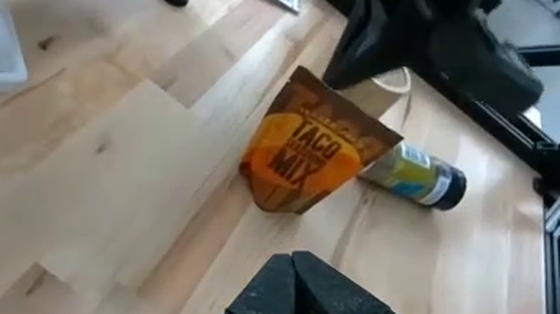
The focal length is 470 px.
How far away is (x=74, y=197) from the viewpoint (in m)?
0.296

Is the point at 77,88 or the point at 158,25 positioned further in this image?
the point at 158,25

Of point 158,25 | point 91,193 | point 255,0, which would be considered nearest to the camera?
point 91,193

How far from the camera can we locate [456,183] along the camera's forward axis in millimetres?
473

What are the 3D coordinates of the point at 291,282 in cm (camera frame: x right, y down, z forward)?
(0.2, 2.3, 8.6)

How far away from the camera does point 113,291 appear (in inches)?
10.77

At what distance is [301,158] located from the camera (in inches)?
13.42

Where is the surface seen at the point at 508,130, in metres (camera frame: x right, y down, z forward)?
(0.311, -0.034, 0.668)

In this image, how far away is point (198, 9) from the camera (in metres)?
0.489

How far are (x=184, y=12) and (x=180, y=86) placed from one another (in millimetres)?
106

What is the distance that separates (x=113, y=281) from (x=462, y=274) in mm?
336

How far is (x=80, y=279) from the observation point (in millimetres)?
267

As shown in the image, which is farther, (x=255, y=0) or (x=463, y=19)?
(x=255, y=0)

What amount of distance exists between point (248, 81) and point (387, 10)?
206 mm

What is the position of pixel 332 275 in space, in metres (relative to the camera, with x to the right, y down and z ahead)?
(0.010, 0.023, 0.089)

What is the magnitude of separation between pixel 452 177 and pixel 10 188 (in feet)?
1.264

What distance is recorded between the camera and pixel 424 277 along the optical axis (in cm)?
43.0

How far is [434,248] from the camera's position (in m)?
0.463

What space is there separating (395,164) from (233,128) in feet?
0.501

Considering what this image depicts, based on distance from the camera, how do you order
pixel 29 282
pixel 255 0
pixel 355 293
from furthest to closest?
pixel 255 0 > pixel 29 282 > pixel 355 293

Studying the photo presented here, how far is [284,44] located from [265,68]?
0.198 feet

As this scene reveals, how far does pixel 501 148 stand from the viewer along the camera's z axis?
0.665 metres

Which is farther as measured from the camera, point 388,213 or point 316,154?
point 388,213
